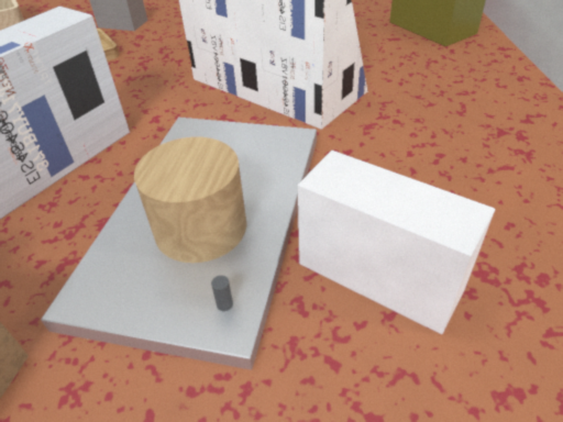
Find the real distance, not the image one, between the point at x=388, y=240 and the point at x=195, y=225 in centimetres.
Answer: Around 9.4 cm
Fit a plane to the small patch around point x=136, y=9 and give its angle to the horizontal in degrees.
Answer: Around 90°
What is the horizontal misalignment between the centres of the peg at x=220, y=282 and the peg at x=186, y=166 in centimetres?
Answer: Around 5.7 cm
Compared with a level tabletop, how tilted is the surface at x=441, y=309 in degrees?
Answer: Around 90°
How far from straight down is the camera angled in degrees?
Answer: Around 46°
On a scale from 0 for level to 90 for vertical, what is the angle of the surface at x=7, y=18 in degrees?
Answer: Around 90°
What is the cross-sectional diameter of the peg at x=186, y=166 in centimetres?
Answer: Around 5.3 cm
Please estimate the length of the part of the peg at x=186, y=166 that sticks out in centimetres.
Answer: Around 4.5 cm
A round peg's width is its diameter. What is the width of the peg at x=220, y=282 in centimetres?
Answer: Around 0.8 cm
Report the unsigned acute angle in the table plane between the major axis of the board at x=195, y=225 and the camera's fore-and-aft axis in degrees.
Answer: Around 15°
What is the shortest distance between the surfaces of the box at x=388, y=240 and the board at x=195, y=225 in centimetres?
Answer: Around 1.0 cm
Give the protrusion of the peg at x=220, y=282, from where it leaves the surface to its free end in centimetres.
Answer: Around 1.8 cm
